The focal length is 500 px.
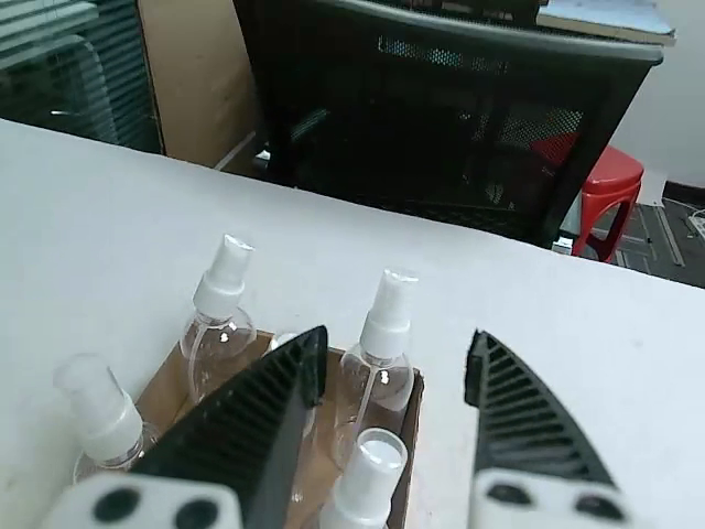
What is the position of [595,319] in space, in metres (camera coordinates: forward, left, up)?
(0.444, -0.207, -0.048)

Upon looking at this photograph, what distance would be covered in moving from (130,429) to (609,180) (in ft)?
4.177

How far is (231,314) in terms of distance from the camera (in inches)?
10.21

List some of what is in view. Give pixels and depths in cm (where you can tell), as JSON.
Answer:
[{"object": "red stool", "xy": [606, 182], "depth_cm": 122.2}, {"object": "box", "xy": [166, 380], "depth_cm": 30.8}, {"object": "black mesh chair", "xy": [463, 122]}, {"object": "capped bottles", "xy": [384, 336], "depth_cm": 24.1}]

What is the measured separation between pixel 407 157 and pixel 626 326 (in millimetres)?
332

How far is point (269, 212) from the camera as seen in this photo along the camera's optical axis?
517mm

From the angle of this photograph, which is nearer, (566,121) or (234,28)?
(566,121)

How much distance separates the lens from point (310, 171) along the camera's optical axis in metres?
0.730

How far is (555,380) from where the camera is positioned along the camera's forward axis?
0.388 meters

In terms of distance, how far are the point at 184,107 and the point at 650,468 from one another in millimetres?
1152

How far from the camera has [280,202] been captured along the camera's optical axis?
533 mm

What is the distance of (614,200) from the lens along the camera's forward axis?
126.3 cm

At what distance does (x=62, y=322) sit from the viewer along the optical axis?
381mm

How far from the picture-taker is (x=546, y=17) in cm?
126.5

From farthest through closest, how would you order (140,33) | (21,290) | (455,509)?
1. (140,33)
2. (21,290)
3. (455,509)

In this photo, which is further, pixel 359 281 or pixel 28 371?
pixel 359 281

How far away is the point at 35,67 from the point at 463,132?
83.2 centimetres

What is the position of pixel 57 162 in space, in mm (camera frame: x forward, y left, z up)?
(546, 335, 112)
